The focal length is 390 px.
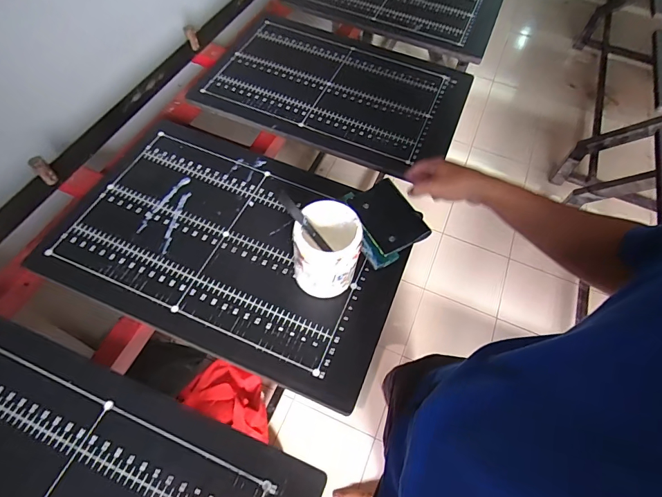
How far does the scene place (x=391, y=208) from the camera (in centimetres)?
76.0

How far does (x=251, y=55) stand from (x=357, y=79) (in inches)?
11.24

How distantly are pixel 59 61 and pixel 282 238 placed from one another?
62.5cm

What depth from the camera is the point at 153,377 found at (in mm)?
1172

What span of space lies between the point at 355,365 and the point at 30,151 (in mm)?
747

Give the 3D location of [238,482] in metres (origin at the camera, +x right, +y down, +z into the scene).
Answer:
(-0.122, 0.310, 0.521)

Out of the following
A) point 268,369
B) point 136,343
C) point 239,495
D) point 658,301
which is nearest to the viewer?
point 658,301

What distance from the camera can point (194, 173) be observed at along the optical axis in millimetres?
796

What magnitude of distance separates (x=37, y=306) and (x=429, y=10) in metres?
1.34

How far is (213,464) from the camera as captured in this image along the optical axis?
53.0 cm

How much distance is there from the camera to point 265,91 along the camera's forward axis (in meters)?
0.94

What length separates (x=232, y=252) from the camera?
2.299 ft

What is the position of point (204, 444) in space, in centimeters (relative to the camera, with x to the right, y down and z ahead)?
(-17.5, 27.0, 54.2)

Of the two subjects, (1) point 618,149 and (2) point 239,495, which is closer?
(2) point 239,495

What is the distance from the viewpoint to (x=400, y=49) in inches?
44.59

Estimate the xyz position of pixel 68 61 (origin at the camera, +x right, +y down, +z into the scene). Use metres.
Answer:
(-0.569, -0.406, 0.852)

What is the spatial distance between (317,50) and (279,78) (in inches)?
6.07

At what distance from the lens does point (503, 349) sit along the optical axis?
432mm

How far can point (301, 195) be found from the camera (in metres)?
0.79

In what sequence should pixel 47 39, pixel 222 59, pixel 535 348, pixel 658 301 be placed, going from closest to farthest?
pixel 658 301 → pixel 535 348 → pixel 47 39 → pixel 222 59

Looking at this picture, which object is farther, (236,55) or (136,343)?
(236,55)

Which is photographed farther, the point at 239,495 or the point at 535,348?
the point at 239,495

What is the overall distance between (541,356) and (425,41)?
1047 millimetres
